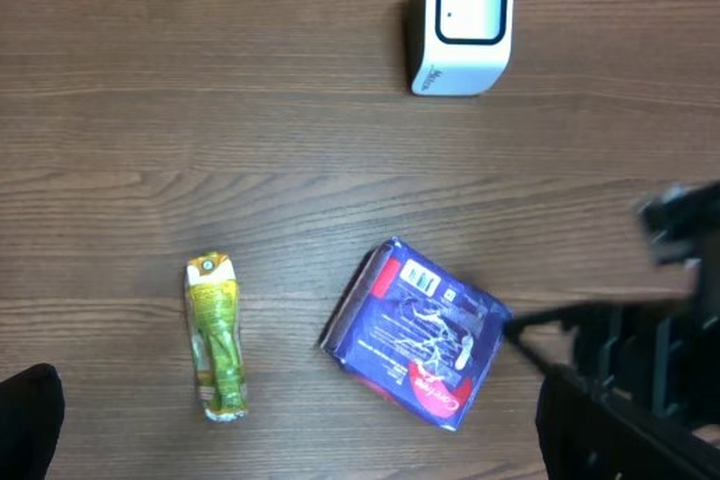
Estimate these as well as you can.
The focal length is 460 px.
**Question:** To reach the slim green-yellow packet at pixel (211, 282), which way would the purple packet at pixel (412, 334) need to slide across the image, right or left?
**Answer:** Left

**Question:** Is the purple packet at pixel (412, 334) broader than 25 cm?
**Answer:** Nope

